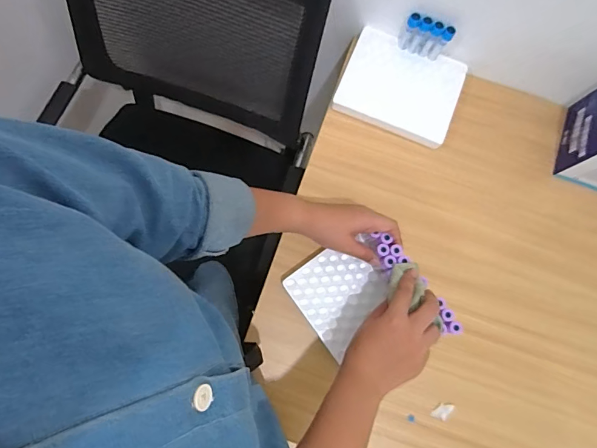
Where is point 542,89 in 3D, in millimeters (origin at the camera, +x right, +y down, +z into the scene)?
(367, -204, 621)

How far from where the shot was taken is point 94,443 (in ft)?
0.614

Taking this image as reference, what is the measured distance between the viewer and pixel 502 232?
1.967ft

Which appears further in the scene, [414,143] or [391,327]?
[414,143]

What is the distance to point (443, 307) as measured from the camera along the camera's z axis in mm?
486

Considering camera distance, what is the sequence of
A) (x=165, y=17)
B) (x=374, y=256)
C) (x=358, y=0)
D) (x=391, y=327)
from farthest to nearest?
(x=165, y=17), (x=358, y=0), (x=374, y=256), (x=391, y=327)

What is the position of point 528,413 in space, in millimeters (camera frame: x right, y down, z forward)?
(300, 247, 543)

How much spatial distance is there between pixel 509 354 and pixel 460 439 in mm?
128

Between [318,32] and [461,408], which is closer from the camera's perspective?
[461,408]

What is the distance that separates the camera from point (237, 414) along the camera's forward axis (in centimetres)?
27.3

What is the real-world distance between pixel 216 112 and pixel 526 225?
67.8 cm

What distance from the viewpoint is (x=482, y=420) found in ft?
1.766

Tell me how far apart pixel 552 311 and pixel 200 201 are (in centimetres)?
50.1

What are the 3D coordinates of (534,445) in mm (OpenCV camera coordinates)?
(304, 285, 537)

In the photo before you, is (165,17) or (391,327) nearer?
(391,327)

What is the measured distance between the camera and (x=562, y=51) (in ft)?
1.868

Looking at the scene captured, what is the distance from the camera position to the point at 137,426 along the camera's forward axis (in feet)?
0.677

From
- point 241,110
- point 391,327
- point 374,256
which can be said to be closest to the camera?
point 391,327

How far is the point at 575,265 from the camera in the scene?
1.949 feet

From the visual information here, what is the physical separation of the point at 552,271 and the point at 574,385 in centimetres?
15.1

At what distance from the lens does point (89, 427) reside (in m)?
0.188

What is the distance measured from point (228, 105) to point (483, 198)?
0.584 m

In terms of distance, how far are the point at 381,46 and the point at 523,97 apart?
0.781 ft
